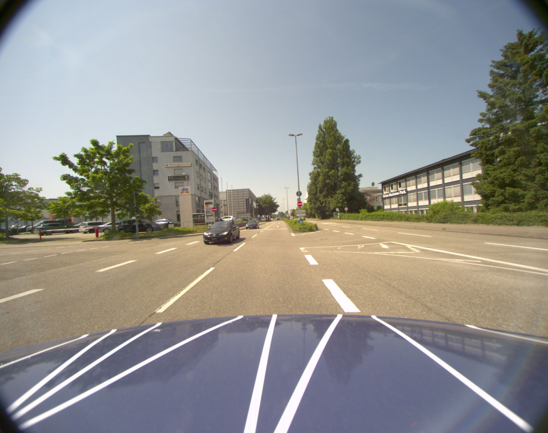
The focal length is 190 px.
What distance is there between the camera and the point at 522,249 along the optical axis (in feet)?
26.3

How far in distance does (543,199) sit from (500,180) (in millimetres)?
3119

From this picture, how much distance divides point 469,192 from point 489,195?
14.3m

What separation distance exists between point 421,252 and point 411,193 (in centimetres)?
4265

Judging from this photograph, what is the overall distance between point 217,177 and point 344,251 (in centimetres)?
6555

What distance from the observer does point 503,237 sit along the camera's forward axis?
36.7ft

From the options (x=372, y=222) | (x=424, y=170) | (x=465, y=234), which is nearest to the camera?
(x=465, y=234)

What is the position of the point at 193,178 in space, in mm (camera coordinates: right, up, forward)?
(-17866, 8720, 42247)

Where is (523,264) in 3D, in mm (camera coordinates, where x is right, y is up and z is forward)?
(7533, -1397, 5828)

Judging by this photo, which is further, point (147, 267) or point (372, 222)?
point (372, 222)

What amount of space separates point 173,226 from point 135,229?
3.87 m

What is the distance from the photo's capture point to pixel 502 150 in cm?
1829

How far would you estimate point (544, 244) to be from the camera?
30.2 ft

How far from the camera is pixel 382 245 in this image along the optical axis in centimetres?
1009

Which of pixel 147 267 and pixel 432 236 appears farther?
pixel 432 236

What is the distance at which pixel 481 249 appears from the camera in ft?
27.0

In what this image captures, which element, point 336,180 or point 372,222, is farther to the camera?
point 336,180

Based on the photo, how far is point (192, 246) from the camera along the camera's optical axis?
1190 cm

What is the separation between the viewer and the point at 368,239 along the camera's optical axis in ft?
43.0

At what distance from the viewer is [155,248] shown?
38.5ft

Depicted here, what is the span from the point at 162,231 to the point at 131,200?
381 cm

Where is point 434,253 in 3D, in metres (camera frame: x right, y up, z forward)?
(6.38, -1.41, 7.71)

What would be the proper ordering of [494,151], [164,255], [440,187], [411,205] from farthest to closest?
[411,205] > [440,187] > [494,151] > [164,255]
